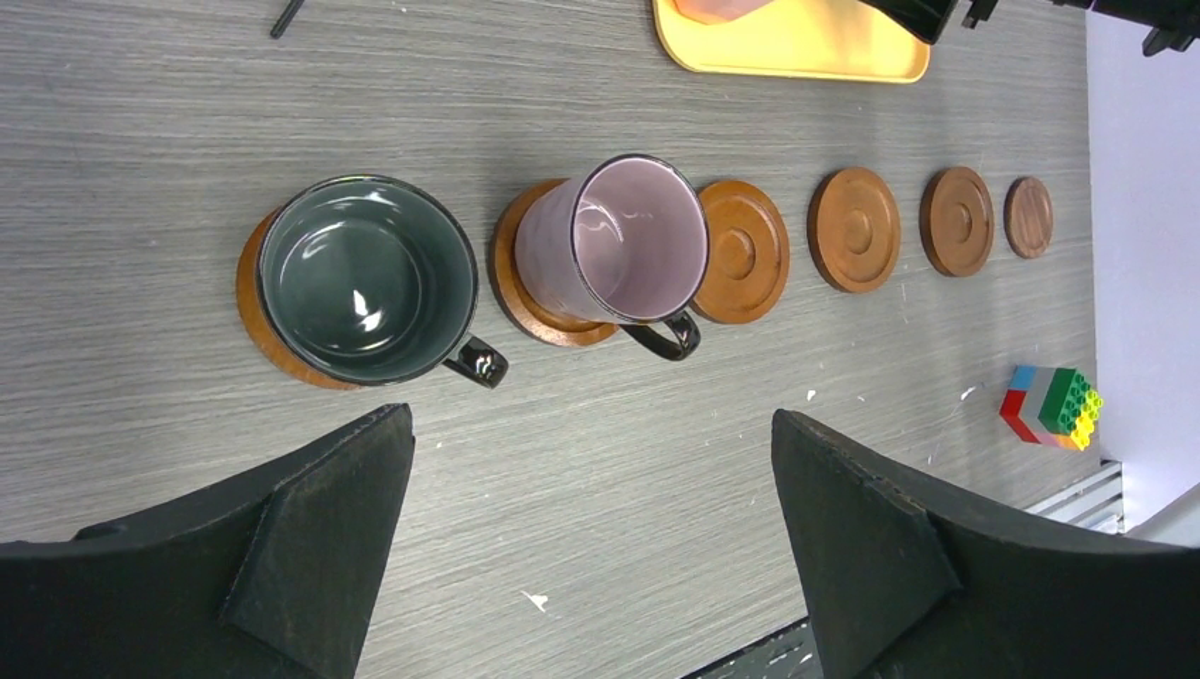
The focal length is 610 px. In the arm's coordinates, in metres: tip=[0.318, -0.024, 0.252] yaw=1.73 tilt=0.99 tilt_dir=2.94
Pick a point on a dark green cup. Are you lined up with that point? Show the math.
Dark green cup: at (368, 276)
Where the gripper would land, going straight down: (402, 382)
Error right in the image ≈ -0.022 m
Error up in the image ≈ 0.059 m
Image right, in the arm's axes = (cos(yaw), sin(yaw)) = (cos(1.73), sin(1.73)) = (-0.159, 0.987)
Image up, in the arm's axes = (-sin(yaw), cos(yaw)) = (-0.987, -0.159)
Move = error right × image right + error up × image up = -0.022 × (-0.159, 0.987) + 0.059 × (-0.987, -0.159) = (-0.055, -0.031) m
New position = tip + move = (0.318, -0.024) + (-0.055, -0.031) = (0.263, -0.055) m
Distance to move = √((-0.055)² + (-0.031)²) = 0.063 m
Lined up (within 0.02 m)? 0.063 ≥ 0.02, so no
